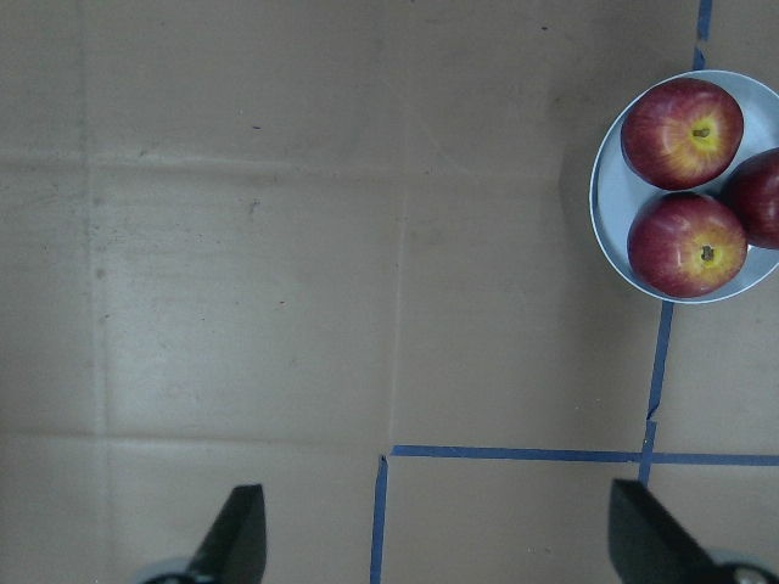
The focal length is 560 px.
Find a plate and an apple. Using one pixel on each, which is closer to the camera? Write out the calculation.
Plate: at (621, 194), depth ≈ 45.8 cm
Apple: at (683, 130), depth ≈ 38.8 cm
Depths: 38.8 < 45.8
Closer: apple
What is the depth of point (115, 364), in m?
0.469
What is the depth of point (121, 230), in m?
0.450
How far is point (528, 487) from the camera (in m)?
0.505
